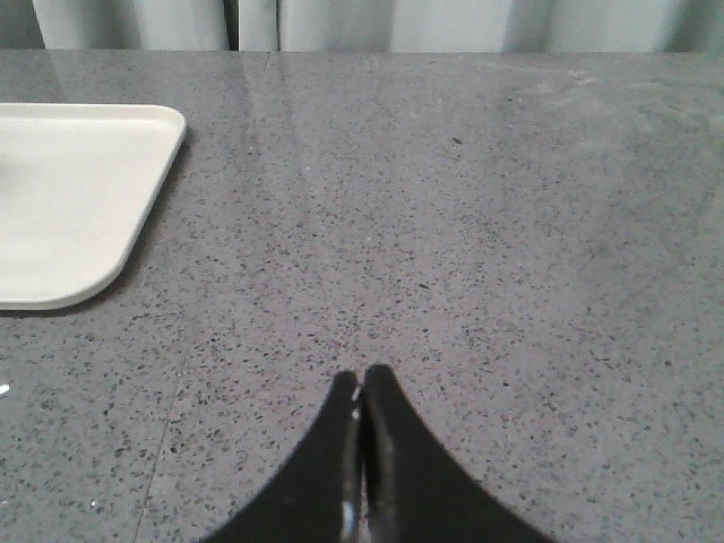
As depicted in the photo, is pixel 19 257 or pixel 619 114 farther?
pixel 619 114

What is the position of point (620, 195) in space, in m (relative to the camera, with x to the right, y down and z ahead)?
(0.179, -0.043, 0.384)

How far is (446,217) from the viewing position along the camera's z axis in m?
0.36

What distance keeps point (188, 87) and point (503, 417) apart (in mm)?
409

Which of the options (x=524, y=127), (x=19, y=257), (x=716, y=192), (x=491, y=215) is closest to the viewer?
(x=19, y=257)

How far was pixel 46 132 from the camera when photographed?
1.419ft

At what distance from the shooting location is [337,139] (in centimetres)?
44.0

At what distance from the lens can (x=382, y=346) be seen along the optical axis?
0.28 metres

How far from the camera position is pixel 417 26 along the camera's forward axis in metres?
0.59

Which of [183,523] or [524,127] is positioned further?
[524,127]

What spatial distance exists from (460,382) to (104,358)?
171 millimetres

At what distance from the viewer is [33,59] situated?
1.814ft

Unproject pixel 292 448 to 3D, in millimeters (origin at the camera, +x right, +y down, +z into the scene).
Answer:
(-28, 80, 235)

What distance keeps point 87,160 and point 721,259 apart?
16.61 inches

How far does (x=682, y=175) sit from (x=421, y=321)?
0.815 ft

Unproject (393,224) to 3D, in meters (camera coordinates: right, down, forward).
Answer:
(0.022, -0.022, 0.356)

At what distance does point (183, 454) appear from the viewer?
233 mm

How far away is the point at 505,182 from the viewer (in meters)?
0.40

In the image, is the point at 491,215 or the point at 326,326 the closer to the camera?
the point at 326,326

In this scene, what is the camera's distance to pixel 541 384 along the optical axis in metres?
0.26

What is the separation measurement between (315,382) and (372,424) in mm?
176

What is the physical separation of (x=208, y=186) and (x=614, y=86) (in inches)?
15.14

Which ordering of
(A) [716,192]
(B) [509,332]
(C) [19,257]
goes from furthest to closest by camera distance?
(A) [716,192]
(C) [19,257]
(B) [509,332]
